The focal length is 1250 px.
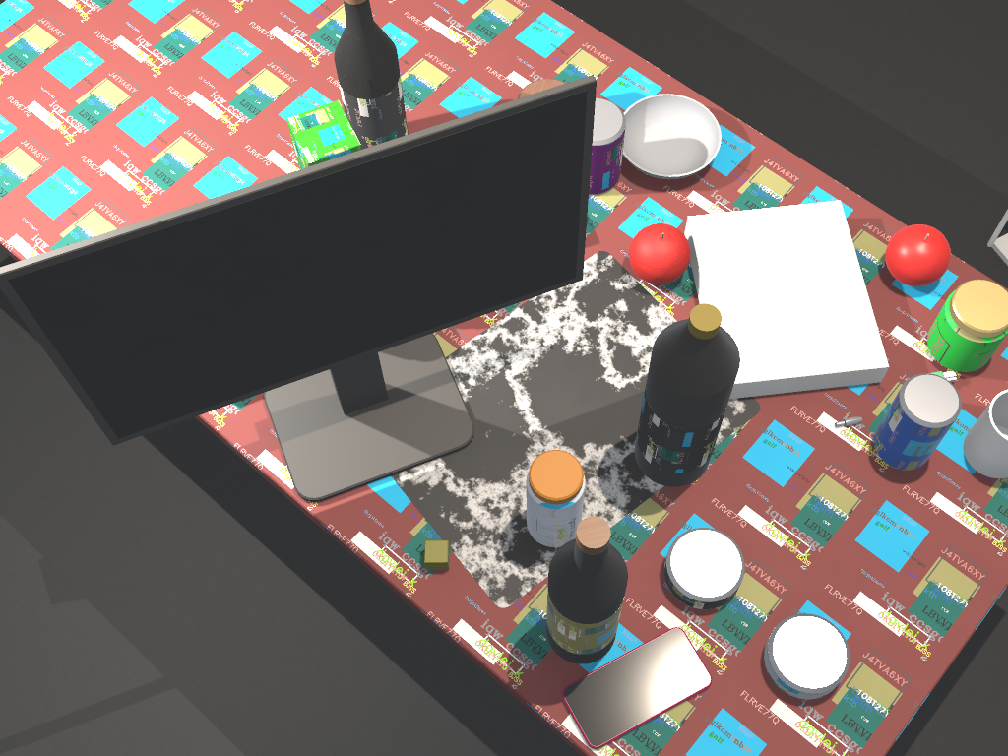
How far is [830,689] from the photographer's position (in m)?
1.292

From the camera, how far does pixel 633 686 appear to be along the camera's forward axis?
1319mm

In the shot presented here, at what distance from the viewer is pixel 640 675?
1324 mm

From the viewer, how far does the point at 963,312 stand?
55.87 inches

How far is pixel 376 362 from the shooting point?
139.5cm

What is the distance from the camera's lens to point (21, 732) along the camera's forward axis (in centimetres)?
204.6

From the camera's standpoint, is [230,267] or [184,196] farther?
[184,196]

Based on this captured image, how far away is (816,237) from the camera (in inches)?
60.53

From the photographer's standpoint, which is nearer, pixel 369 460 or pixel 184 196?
pixel 369 460

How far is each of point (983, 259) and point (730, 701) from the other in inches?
56.49

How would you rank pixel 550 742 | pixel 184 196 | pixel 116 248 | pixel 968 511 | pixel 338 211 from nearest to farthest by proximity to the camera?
pixel 116 248 → pixel 338 211 → pixel 968 511 → pixel 184 196 → pixel 550 742

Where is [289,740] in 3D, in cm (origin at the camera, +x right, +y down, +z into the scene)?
(-34.9, 59.1, 203.2)

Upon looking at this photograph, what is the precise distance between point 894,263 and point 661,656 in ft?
1.846

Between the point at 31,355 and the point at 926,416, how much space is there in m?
1.707

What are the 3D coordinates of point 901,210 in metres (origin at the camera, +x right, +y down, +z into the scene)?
(0.794, -0.335, 2.491)

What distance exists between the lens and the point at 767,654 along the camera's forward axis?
1.316 metres

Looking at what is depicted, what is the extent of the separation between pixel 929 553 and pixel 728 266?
0.409 meters
